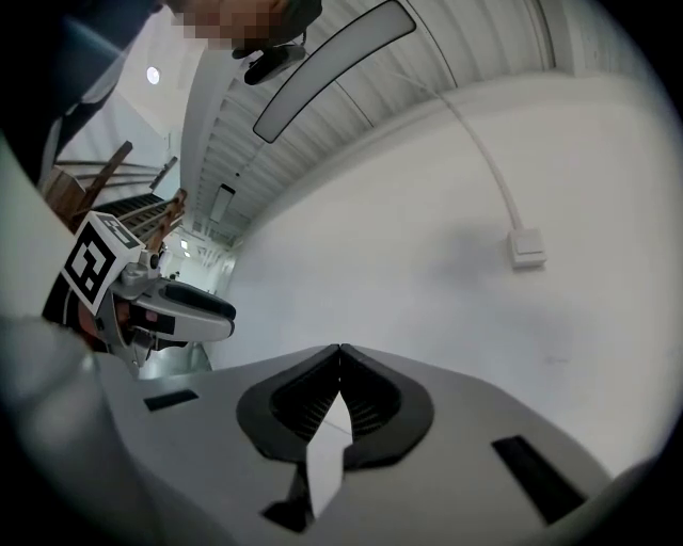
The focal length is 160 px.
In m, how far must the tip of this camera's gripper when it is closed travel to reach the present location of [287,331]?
0.781

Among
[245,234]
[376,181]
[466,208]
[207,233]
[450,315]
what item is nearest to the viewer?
[450,315]

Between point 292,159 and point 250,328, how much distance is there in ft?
5.477

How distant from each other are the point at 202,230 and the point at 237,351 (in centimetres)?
366.6

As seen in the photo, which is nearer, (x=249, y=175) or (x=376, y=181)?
(x=376, y=181)

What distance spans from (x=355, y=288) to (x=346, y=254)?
173 millimetres

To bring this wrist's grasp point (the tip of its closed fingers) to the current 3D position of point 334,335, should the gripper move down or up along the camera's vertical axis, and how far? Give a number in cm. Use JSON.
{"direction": "down", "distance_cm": 19.4}

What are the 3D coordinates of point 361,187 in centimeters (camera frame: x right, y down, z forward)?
(10.8, -44.6, 80.8)

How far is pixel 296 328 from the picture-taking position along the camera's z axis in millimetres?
749

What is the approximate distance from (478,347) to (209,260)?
5011 millimetres

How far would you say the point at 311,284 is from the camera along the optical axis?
791 millimetres

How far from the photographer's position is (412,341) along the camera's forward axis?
15.78 inches

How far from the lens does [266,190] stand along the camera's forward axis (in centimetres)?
197.0

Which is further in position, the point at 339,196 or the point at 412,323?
the point at 339,196

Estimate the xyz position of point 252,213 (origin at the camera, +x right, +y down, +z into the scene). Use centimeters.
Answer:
(-157.7, -100.1, 257.5)

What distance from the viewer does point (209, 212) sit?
2.675 m

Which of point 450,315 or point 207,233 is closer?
point 450,315

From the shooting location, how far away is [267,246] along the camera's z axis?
1.469 metres

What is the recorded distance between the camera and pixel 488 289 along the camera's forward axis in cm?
31.6

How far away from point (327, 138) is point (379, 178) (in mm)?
910

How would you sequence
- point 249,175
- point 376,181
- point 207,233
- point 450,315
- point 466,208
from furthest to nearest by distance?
point 207,233 → point 249,175 → point 376,181 → point 466,208 → point 450,315

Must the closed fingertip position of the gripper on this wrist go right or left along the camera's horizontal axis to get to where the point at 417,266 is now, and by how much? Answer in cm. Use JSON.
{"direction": "right", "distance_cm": 24.3}

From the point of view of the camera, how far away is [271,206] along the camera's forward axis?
2.060 metres

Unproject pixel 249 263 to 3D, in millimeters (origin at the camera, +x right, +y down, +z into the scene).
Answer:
(-1070, -70, 1731)

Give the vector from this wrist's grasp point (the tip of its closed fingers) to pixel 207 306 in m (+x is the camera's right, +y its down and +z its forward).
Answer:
(-0.170, -0.004, 0.068)

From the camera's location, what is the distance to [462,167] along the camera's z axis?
449mm

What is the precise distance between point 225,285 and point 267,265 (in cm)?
170.4
